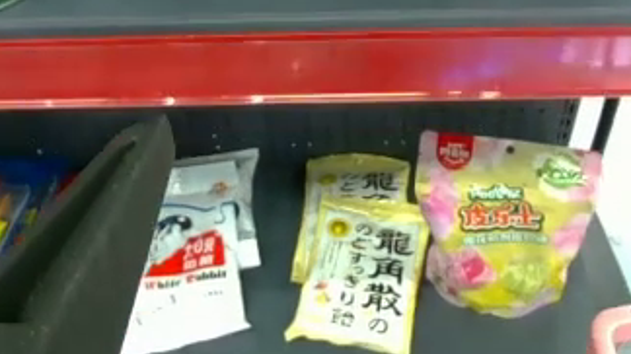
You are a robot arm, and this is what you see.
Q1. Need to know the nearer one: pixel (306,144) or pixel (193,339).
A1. pixel (193,339)

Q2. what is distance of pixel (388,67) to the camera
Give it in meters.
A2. 0.371 m

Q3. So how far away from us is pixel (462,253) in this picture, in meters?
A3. 0.651 m

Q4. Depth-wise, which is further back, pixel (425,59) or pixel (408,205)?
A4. pixel (408,205)

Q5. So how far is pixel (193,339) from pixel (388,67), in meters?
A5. 0.438 m

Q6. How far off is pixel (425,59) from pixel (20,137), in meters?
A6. 0.670 m

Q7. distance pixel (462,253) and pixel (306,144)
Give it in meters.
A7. 0.286 m

